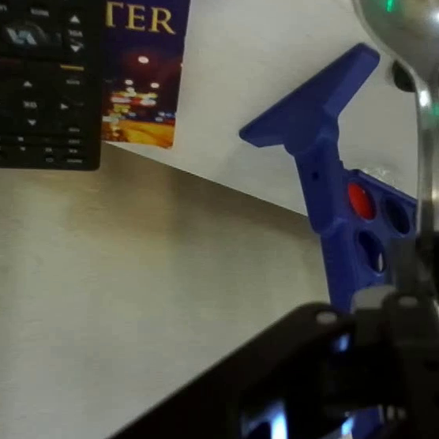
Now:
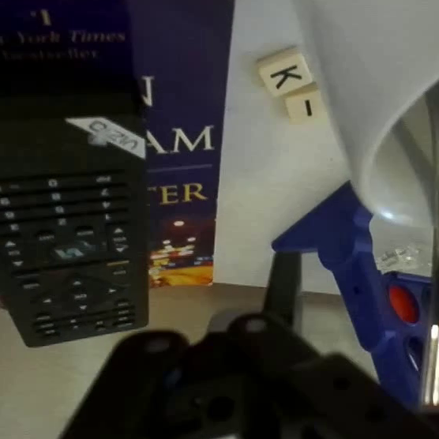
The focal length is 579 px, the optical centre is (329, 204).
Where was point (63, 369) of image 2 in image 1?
[9, 221]
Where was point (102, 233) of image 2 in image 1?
[57, 19]
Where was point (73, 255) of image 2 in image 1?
[25, 41]
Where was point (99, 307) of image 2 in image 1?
[49, 127]
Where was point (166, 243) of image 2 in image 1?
[128, 84]
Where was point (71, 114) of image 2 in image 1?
out of view
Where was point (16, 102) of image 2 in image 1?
out of view
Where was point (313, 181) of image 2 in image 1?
[288, 61]
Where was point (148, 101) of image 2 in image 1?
out of view
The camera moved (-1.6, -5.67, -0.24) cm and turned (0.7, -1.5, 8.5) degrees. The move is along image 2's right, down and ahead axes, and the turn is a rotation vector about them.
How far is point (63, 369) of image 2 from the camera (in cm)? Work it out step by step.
In image 1: (9, 221)
Lens distortion: small
Corrected for the turn = (9, 221) rotated by (-0.7, 1.5, -8.5) degrees = (35, 273)
Disparity in y = 273 - 369 = -96 px
Pixels from centre = 273 - 204 = 69 px
Depth = (focal length * move down - pixels from centre * move ahead) / disparity = (579 * (-5.67) - 69 * (-0.24)) / (-96) = (-3282.93 - (-16.56)) / (-96) = -3266.37 / (-96) = 34.0 cm
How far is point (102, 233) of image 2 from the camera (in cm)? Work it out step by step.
In image 1: (57, 19)
Lens distortion: small
Corrected for the turn = (57, 19) rotated by (-0.7, 1.5, -8.5) degrees = (53, 69)
Disparity in y = 69 - 233 = -164 px
Pixels from centre = 69 - 204 = -135 px
Depth = (focal length * move down - pixels from centre * move ahead) / disparity = (579 * (-5.67) - (-135) * (-0.24)) / (-164) = (-3282.93 - 32.4) / (-164) = -3315.33 / (-164) = 20.2 cm
